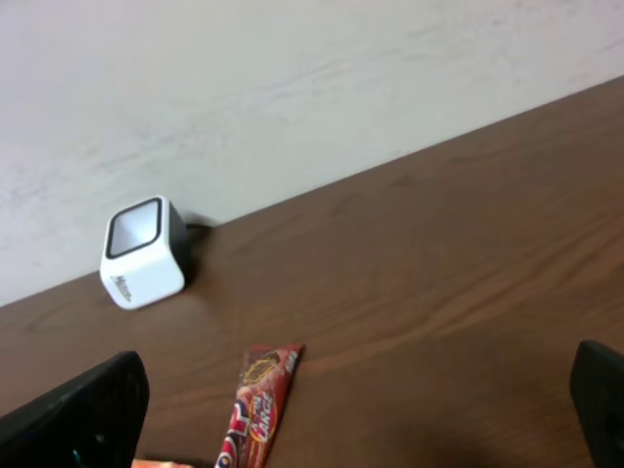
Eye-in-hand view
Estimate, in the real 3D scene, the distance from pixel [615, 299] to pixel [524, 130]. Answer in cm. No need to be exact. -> 31 cm
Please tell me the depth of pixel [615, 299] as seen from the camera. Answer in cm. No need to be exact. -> 27 cm
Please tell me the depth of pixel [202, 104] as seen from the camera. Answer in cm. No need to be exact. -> 56 cm
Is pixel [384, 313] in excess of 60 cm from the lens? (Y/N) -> N
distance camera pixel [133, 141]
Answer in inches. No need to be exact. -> 23 in
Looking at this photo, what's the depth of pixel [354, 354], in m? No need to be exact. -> 0.32 m
